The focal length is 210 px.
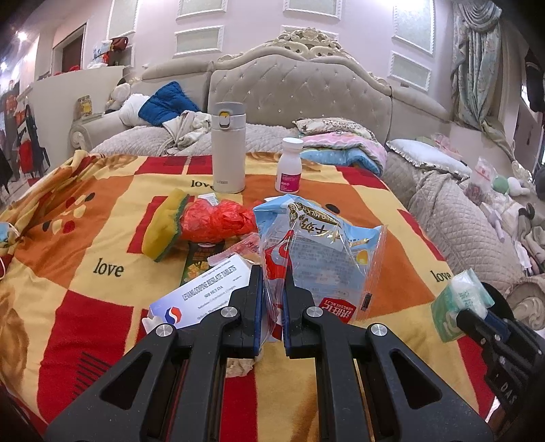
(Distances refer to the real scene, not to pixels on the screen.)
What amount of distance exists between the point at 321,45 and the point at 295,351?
1910 millimetres

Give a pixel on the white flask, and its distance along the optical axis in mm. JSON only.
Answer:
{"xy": [228, 146], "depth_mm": 346}

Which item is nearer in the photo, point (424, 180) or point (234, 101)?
point (424, 180)

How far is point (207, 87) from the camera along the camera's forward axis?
4.581 ft

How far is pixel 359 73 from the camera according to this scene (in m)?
1.251

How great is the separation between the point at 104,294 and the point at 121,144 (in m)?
1.266

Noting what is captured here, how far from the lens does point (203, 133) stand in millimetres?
1150

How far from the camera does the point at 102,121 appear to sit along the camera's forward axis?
111.8 cm

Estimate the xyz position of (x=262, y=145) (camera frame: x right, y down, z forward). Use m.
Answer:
(-0.037, -0.391, 1.020)

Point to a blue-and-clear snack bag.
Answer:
(316, 248)

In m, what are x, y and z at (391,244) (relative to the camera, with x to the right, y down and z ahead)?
(0.202, 0.038, 0.305)

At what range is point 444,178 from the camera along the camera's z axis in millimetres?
933

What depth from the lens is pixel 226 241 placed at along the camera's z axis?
0.908ft

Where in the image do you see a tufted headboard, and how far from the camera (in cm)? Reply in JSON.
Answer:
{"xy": [299, 91], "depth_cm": 129.7}

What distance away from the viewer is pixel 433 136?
51.36 inches

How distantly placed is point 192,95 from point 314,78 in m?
0.979

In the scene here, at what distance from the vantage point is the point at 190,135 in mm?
1124

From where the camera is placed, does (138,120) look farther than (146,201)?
Yes

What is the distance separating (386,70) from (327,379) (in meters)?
2.138

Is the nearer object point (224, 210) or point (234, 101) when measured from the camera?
point (224, 210)
